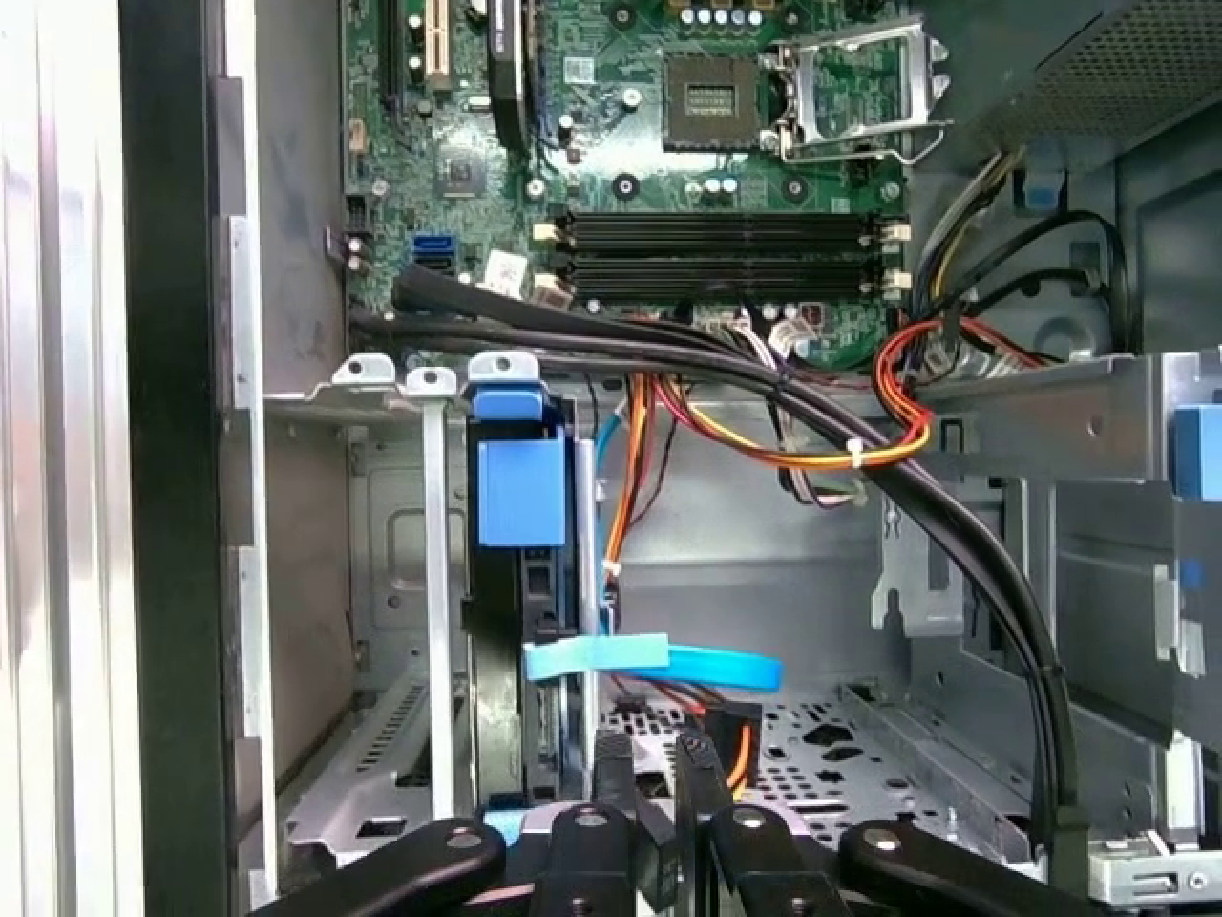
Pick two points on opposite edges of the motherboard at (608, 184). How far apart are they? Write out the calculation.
Real size ≈ 24.5 cm
Opposite edges: (346, 184), (904, 184)
Size in pixels = 904 − 346 = 558 px
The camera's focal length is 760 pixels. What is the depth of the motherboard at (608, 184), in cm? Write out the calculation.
Distance from the camera = focal length × real size ÷ size in pixels = 760 × 24.5 ÷ 558 = 33.4 cm
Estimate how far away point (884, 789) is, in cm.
25.3
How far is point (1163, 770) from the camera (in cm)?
19.6
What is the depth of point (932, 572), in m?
0.30
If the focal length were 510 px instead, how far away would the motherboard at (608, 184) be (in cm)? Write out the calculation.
Distance from the camera = focal length × real size ÷ size in pixels = 510 × 24.5 ÷ 558 = 22.4 cm
